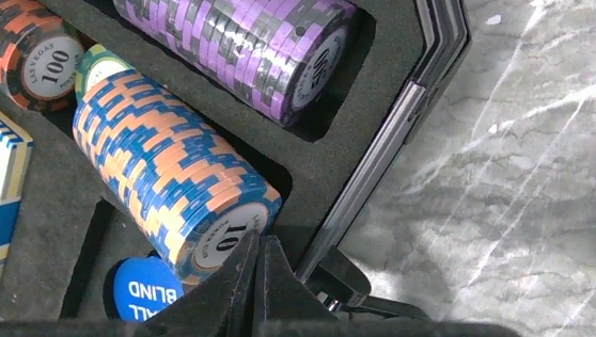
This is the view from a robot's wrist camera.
Depth estimate for the spot at (24, 122), please. -> 186 mm
The spot at (150, 156) and the spot at (529, 230): which is further from the camera? -> the spot at (529, 230)
What depth does the camera see the spot at (335, 94) at? -> 142 mm
From the spot at (335, 94), how far is the spot at (150, 156)? -> 59 mm
Work out how far the spot at (539, 246) is from the camera's viewpoint. -> 168 mm
